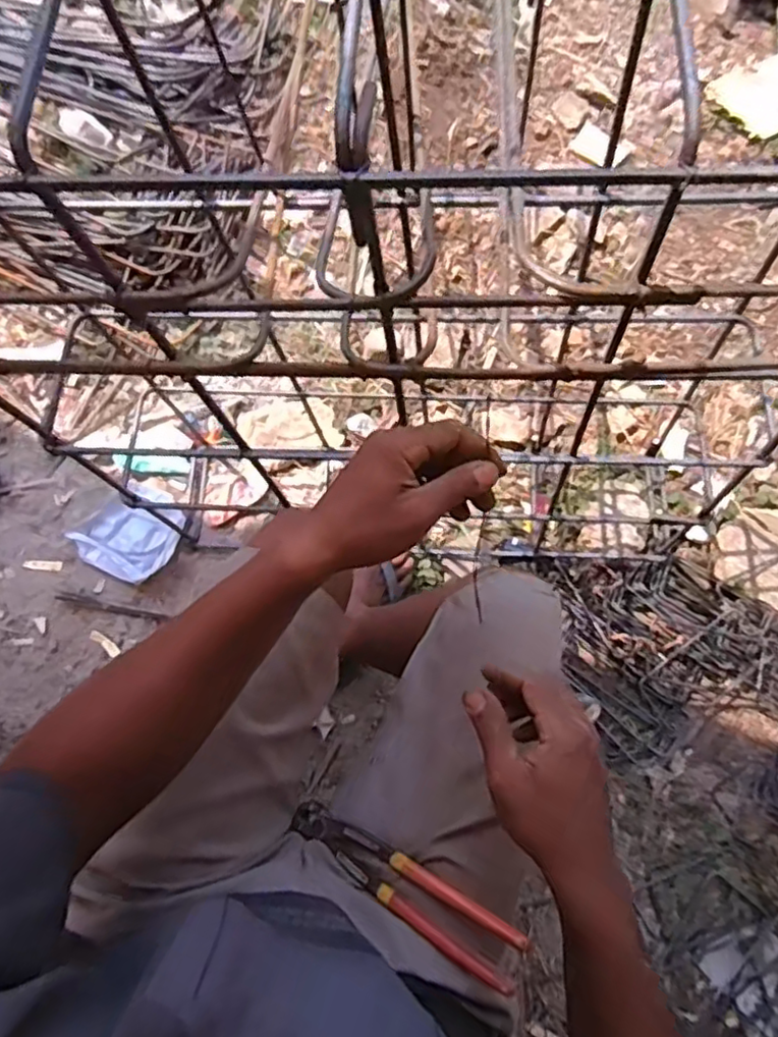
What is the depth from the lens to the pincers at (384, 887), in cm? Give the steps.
Opposite edges: (299, 805), (522, 954)
Actual size across the line of sight ≈ 22.2 cm
Apparent size = sqrt((522 - 299)^2 + (954 - 805)^2) = 268 px
Focal length ≈ 670 px
Depth = focal length * actual size / apparent size = 670 * 22.2 / 268 = 55.5 cm
